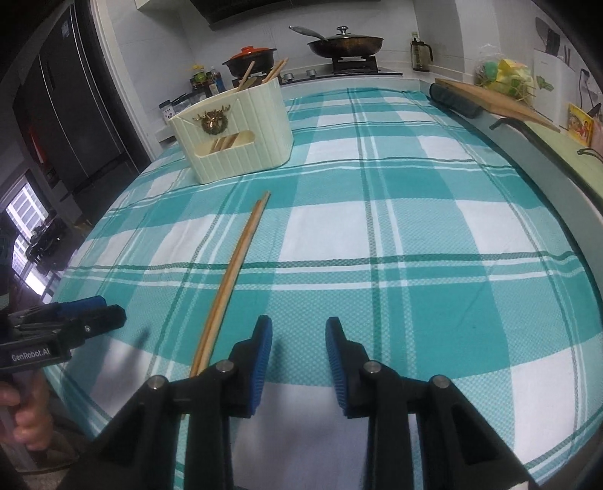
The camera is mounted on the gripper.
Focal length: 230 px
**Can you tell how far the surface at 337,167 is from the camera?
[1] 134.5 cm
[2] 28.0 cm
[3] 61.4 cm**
2

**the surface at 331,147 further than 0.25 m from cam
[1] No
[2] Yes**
2

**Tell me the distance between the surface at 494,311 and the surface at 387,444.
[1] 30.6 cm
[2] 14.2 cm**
2

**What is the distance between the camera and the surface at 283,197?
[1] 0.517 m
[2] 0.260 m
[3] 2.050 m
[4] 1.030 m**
2

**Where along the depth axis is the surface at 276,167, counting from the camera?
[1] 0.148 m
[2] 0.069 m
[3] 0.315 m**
3

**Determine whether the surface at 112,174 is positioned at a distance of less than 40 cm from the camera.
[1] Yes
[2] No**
2

